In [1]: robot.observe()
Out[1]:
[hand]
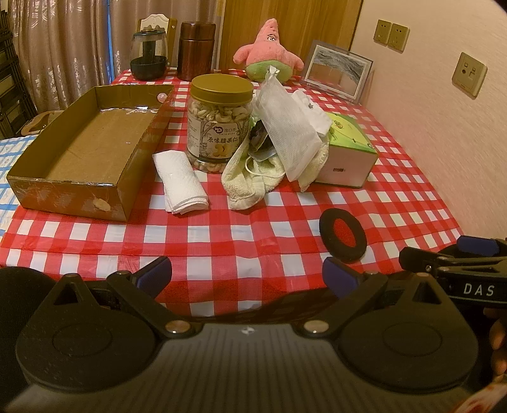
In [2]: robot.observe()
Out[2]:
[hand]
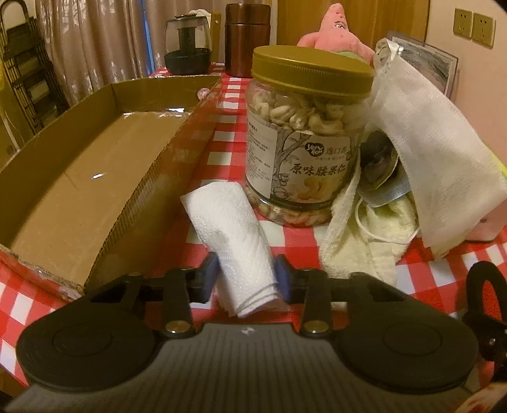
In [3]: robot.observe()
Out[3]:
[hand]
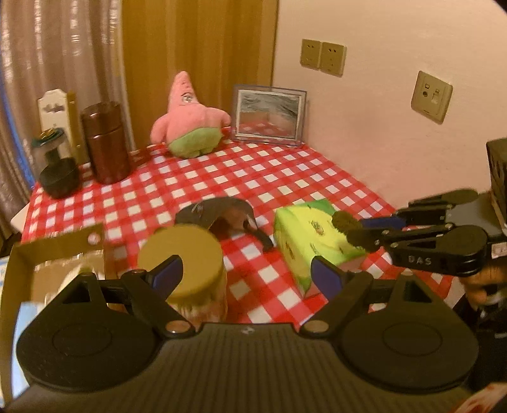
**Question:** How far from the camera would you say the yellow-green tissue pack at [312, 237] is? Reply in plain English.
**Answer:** About 325 millimeters.

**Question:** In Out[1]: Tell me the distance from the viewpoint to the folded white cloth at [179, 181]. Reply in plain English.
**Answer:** Somewhere near 314 millimeters.

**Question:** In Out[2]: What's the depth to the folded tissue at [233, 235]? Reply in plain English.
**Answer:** Somewhere near 154 millimeters.

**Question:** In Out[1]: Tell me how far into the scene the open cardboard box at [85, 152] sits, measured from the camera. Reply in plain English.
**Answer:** Its depth is about 360 millimeters.

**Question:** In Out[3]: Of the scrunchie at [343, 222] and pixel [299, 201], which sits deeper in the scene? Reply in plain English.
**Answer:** pixel [299, 201]

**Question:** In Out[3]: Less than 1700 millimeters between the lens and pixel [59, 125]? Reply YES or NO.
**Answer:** YES

